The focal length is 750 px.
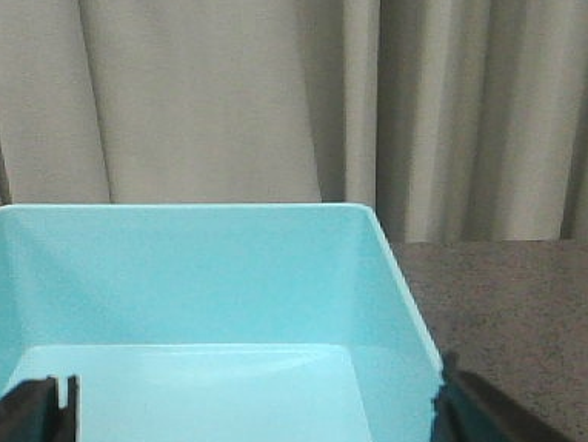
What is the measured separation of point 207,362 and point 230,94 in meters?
0.240

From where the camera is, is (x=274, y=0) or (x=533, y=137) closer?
(x=274, y=0)

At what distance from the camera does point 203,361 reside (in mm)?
492

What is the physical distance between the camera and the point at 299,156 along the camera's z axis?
65.9cm

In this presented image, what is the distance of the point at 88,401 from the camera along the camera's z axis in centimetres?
44.8

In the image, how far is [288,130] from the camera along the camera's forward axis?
2.122 ft

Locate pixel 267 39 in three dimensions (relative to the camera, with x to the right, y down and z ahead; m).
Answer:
(-0.022, -0.146, 0.611)

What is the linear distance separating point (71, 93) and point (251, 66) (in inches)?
5.77

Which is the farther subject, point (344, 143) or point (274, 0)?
point (344, 143)

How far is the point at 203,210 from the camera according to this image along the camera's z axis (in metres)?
0.475

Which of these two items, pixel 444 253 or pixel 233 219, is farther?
pixel 444 253

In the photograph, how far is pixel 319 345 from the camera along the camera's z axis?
509 mm

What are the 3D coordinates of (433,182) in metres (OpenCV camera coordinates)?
(0.125, -0.034, 0.690)

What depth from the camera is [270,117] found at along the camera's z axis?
638 mm

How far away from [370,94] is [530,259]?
0.195 m

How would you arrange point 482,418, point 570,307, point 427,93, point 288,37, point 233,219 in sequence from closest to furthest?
point 482,418 < point 233,219 < point 570,307 < point 288,37 < point 427,93

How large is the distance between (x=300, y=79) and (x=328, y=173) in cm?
9.2

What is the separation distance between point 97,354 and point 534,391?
280 millimetres

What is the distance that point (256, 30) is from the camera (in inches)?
23.90

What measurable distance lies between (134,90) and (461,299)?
0.315 m

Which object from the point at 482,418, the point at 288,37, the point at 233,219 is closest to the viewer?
the point at 482,418

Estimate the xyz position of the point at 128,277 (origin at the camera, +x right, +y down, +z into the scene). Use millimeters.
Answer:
(-109, 37, 489)

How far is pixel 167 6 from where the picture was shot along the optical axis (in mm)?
605
